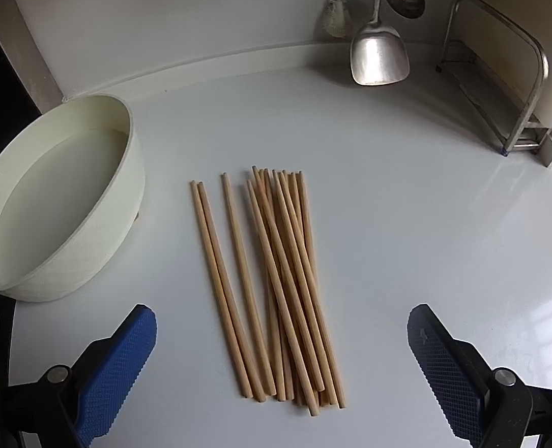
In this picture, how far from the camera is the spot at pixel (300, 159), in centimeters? Approximately 35.6 cm.
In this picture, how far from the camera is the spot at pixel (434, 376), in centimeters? Approximately 8.2 cm.
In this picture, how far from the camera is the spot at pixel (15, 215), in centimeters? Approximately 32.7 cm.
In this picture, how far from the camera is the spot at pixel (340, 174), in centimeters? Approximately 33.9 cm.
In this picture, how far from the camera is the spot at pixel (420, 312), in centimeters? Approximately 9.7 cm.
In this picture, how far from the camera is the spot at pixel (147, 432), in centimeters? Approximately 21.2 cm.
